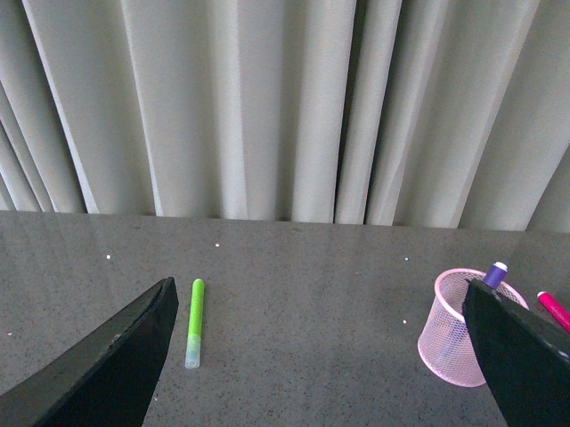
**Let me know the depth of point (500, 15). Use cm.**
It's 48.6 cm away.

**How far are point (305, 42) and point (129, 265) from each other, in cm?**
Around 42.3 cm.

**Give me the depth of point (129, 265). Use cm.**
Around 53.6 cm.

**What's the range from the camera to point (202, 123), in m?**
It's 0.599 m away.

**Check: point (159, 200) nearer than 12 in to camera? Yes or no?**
No

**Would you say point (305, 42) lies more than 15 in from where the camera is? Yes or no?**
Yes

